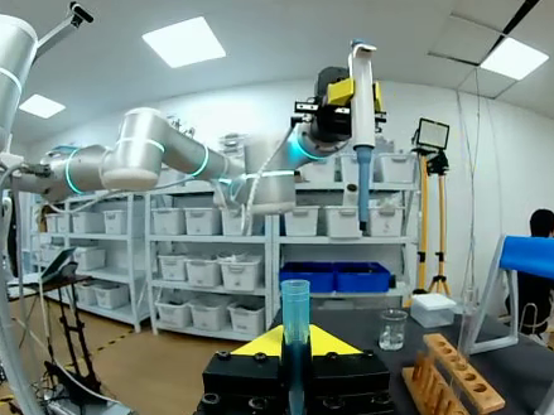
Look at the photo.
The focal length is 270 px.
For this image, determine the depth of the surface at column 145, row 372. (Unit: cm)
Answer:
148
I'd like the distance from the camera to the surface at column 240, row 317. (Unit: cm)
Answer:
209
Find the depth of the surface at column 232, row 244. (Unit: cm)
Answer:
254
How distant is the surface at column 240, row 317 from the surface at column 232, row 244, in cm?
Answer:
73
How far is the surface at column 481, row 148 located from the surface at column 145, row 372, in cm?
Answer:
383
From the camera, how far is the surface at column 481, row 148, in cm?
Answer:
229
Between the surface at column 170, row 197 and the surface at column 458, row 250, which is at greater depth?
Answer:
surface at column 170, row 197
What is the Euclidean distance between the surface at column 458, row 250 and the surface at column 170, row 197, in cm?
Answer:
307
